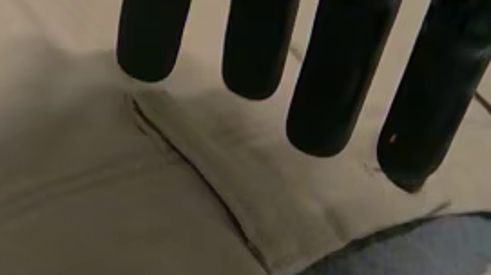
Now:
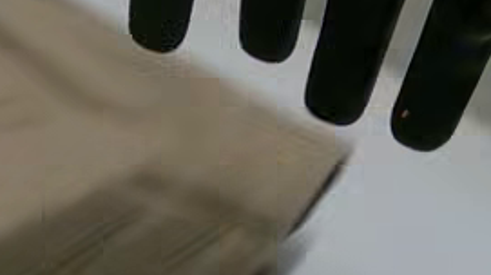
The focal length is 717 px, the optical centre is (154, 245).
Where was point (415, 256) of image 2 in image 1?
out of view
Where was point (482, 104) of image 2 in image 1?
out of view
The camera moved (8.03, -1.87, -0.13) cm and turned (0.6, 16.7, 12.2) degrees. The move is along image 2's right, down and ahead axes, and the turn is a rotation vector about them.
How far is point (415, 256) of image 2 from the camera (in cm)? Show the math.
Same point in image 1: out of view, so can't triangulate
Depth by eye ≈ 38.2 cm
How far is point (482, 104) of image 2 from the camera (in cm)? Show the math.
Same point in image 1: out of view, so can't triangulate
Depth by eye ≈ 62.7 cm
